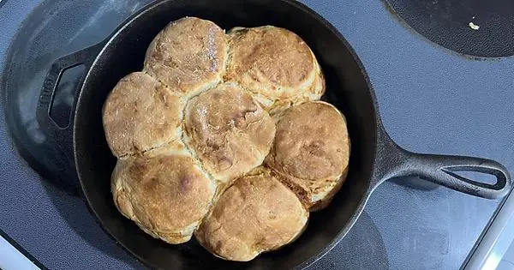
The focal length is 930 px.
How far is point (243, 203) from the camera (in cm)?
79.7
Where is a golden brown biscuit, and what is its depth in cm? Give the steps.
Pixel: (253, 219)
Edges: (200, 242), (297, 198)
Apparent size = √((297 − 200)² + (242 − 198)²) = 107 px
Physical size ≈ 9.3 cm
Depth = focal length × physical size ÷ apparent size = 930 × 9.3 ÷ 107 = 80.8 cm
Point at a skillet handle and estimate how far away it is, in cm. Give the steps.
Pixel: (439, 168)
Edges: (377, 156), (511, 185)
Apparent size = √((511 − 377)² + (185 − 156)²) = 137 px
Physical size ≈ 11.8 cm
Depth = focal length × physical size ÷ apparent size = 930 × 11.8 ÷ 137 = 80.1 cm
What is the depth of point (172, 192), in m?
0.796
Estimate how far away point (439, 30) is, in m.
0.924
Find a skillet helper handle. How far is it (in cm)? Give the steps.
Pixel: (50, 91)
Edges: (50, 138), (75, 51)
Apparent size = √((75 − 50)² + (138 − 51)²) = 91 px
Physical size ≈ 8.4 cm
Depth = focal length × physical size ÷ apparent size = 930 × 8.4 ÷ 91 = 85.8 cm
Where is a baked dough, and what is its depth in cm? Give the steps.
Pixel: (224, 139)
Edges: (104, 103), (344, 175)
Apparent size = √((344 − 104)² + (175 − 103)²) = 251 px
Physical size ≈ 21.7 cm
Depth = focal length × physical size ÷ apparent size = 930 × 21.7 ÷ 251 = 80.4 cm
